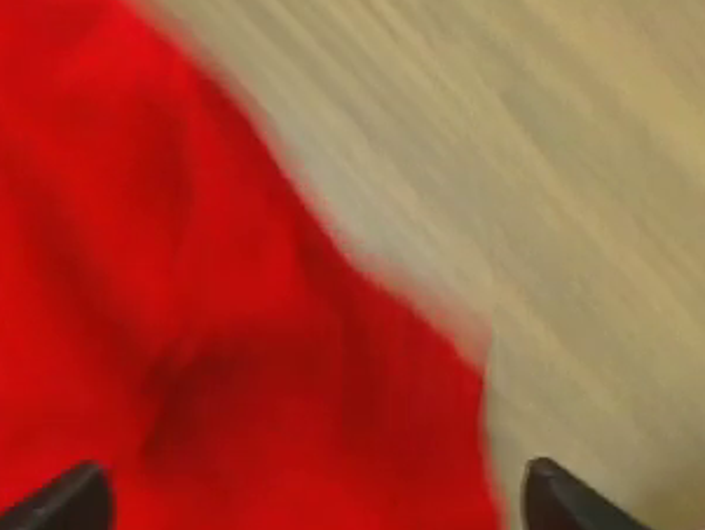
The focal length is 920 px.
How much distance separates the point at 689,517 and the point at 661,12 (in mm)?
194

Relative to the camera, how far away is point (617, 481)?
1.084 ft

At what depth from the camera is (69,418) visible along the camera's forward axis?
351 mm

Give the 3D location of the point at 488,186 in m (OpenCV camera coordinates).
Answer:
(0.053, -0.030, 0.362)

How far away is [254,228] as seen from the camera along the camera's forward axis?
1.190 feet

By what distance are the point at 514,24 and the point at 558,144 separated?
53mm

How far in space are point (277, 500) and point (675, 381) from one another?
0.154 metres

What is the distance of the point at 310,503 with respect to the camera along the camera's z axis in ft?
1.103

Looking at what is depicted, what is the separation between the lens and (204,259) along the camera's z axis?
0.360 m

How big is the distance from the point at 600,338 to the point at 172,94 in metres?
0.195

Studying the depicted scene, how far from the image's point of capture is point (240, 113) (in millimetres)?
378

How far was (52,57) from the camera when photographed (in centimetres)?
39.0

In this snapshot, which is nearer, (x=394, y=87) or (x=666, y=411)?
(x=666, y=411)

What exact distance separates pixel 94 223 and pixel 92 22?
0.293 ft

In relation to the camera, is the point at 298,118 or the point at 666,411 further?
the point at 298,118

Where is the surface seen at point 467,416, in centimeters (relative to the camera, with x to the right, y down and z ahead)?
(4.2, 5.6, 33.6)

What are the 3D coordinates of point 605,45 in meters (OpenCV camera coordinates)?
(0.099, -0.085, 0.370)

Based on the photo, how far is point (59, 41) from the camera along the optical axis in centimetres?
39.3

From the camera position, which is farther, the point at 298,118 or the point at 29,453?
the point at 298,118

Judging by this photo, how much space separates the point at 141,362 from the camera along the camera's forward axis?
35.3 centimetres

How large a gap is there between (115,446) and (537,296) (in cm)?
17.1
